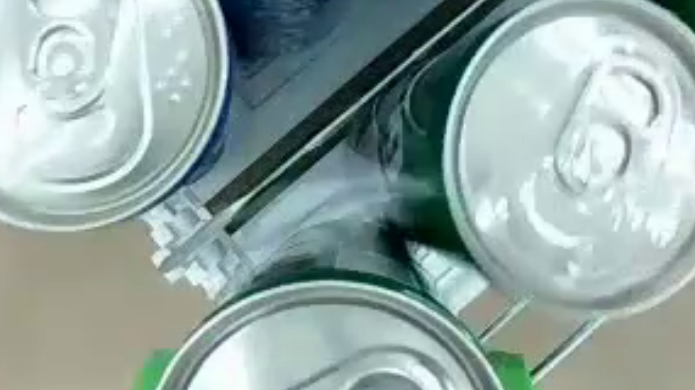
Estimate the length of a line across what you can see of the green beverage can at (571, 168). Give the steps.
Physical size ≈ 5.2 cm
Edge pixels: (494, 26), (646, 305)
Size in pixels = √((646 − 494)² + (305 − 26)²) = 318 px
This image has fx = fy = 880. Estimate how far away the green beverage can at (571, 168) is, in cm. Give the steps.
Depth = focal length × physical size / size in pixels = 880 × 5.2 / 318 = 14.4 cm
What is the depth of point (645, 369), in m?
0.28
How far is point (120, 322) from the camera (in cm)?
27.3
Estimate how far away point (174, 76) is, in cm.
13.2
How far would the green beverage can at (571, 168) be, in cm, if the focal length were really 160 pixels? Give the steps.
Depth = focal length × physical size / size in pixels = 160 × 5.2 / 318 = 2.6 cm
